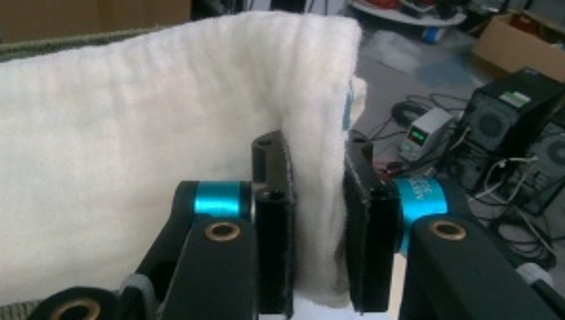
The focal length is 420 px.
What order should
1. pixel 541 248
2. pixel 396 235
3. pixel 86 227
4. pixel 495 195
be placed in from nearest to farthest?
pixel 396 235
pixel 86 227
pixel 541 248
pixel 495 195

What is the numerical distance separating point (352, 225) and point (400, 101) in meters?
2.04

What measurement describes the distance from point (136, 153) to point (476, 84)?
8.103ft

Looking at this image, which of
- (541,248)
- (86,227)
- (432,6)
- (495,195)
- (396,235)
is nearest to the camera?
(396,235)

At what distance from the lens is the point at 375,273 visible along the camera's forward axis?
0.08 meters

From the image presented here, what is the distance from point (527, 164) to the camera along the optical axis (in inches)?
56.90

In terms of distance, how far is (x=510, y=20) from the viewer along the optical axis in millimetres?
2377

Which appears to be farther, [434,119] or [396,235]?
[434,119]

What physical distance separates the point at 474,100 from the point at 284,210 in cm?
150.1

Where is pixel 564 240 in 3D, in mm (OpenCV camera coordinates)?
(960, 275, 1448)

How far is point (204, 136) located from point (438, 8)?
9.477 ft

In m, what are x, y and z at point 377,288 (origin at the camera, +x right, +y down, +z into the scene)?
(0.018, 0.025, 0.080)

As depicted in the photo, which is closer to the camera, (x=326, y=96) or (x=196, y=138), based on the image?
(x=326, y=96)

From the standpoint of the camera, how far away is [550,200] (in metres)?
1.46

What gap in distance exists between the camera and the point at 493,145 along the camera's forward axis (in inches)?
55.42

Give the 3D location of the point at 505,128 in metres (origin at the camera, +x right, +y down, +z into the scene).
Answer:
(0.720, -0.103, 1.363)

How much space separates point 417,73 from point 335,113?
2.36 m

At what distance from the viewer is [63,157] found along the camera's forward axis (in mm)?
129

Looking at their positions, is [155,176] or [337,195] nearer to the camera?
[337,195]

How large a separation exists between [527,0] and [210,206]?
11.026 ft

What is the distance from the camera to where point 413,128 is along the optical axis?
1.55 m

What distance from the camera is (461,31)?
289.3cm

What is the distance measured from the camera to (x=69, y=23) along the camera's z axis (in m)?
1.55
